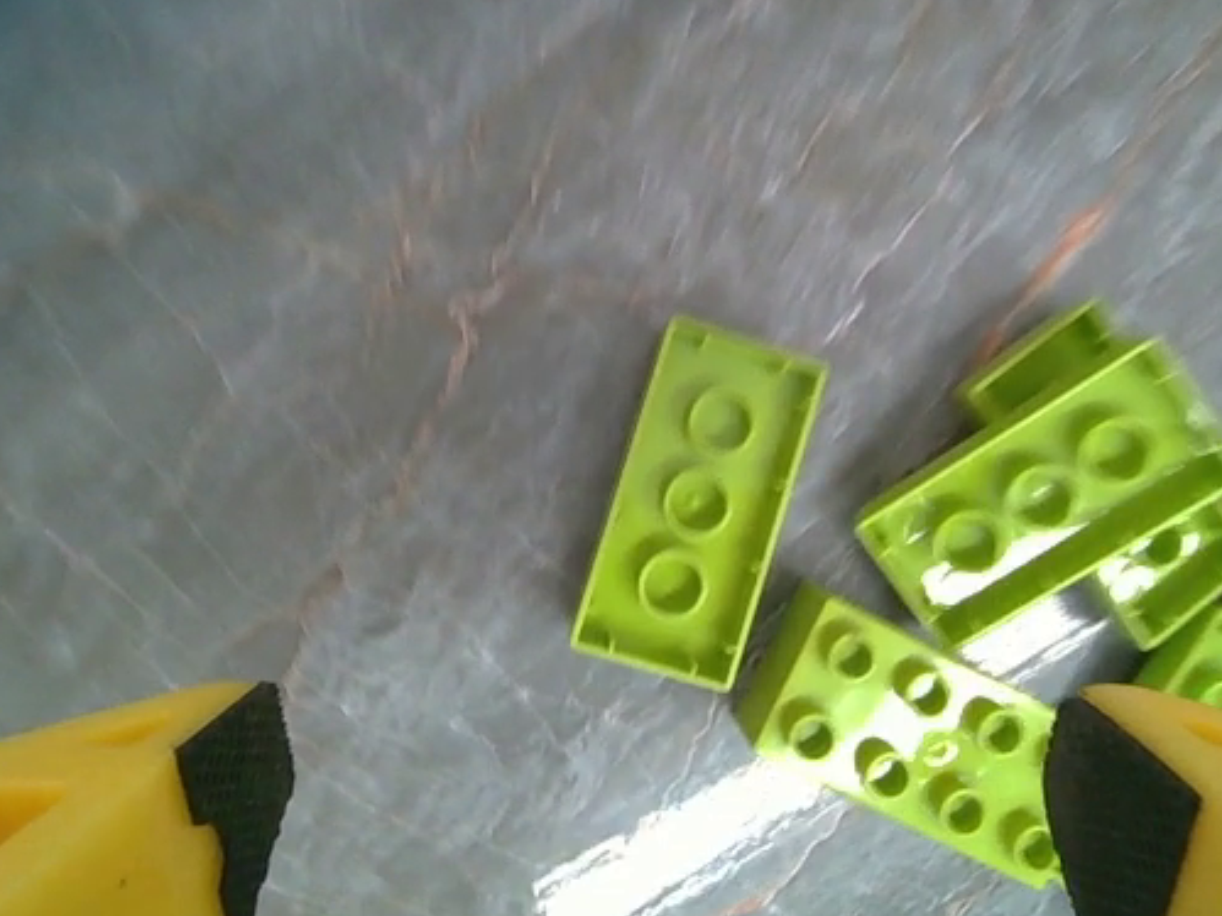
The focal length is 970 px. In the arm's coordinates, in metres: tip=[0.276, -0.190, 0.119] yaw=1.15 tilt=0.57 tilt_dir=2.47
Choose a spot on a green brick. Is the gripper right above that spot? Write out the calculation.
Green brick: pixel (696, 503)
Where the gripper would land: (600, 602)
Error right in the image ≈ 0.018 m
Error up in the image ≈ 0.018 m
Image right, in the arm's axes = (cos(yaw), sin(yaw)) = (cos(1.15), sin(1.15)) = (0.408, 0.913)
Image up, in the arm's axes = (-sin(yaw), cos(yaw)) = (-0.913, 0.408)
Move = error right · image right + error up · image up = 0.018 · (0.408, 0.913) + 0.018 · (-0.913, 0.408) = (-0.009, 0.024) m
Goal = tip + move = (0.276, -0.190) + (-0.009, 0.024) = (0.267, -0.166) m
Length of the move = √((-0.009)² + 0.024²) = 0.026 m
Lined up (within 0.02 m)? 0.026 ≥ 0.02, so no
